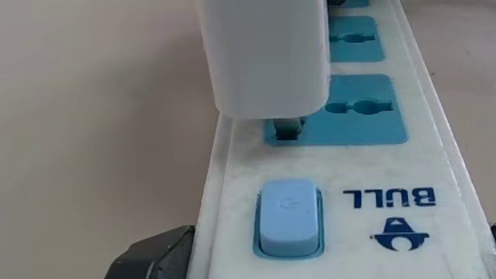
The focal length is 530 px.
What's the depth to the charger? [centimetres] No need to be exact. Spell it out. nine centimetres
Where along the depth axis is the blue switch, counting from the camera? [centimetres] No need to be exact. Spell it out. ten centimetres
Width of the blue switch greater than 2.8 centimetres? Return a boolean. false
